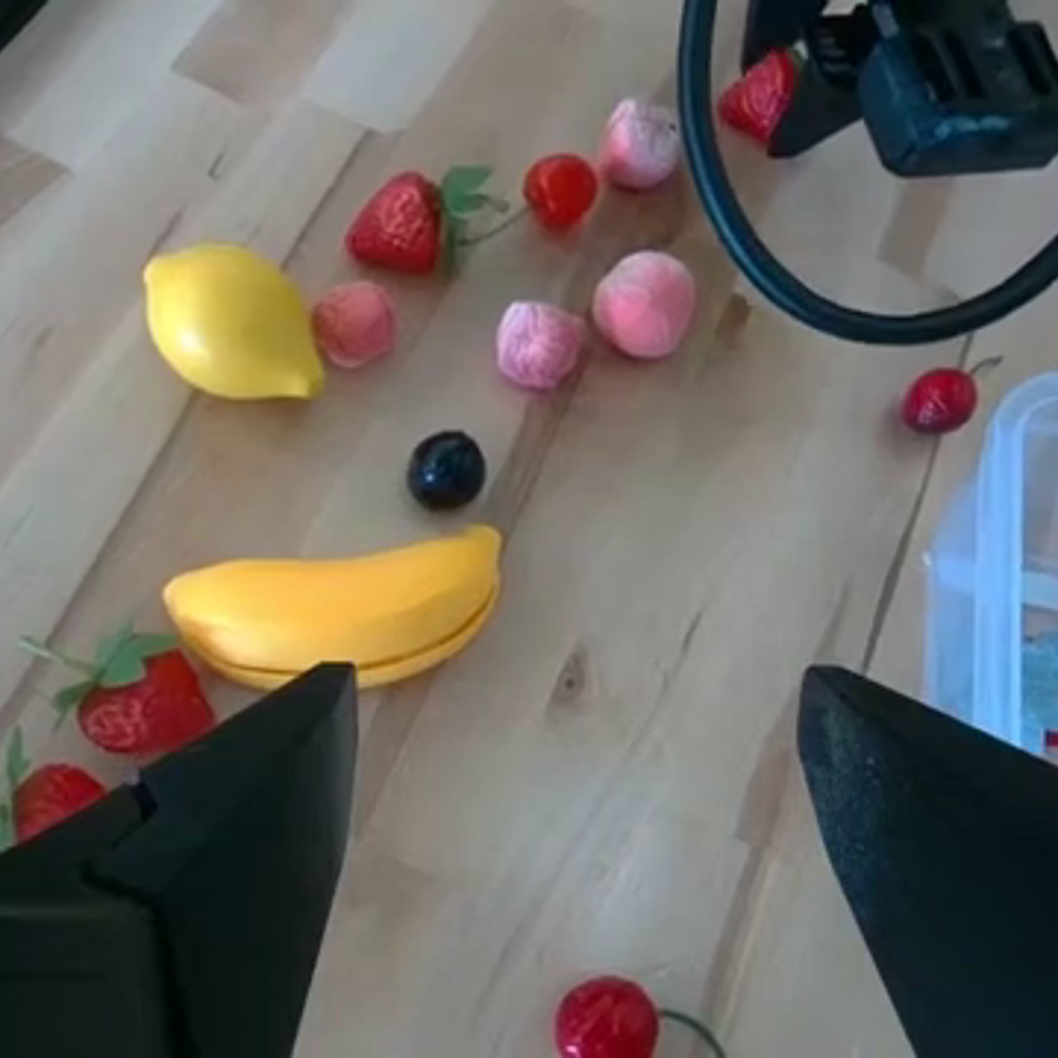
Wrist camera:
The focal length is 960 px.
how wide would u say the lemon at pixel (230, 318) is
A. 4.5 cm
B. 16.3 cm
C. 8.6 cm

A.

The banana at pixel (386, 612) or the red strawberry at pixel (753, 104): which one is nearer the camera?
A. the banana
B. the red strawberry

A.

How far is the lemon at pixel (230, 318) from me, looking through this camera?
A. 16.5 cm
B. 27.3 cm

B.

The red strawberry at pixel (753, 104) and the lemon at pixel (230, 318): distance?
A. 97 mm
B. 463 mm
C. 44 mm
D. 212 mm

D.

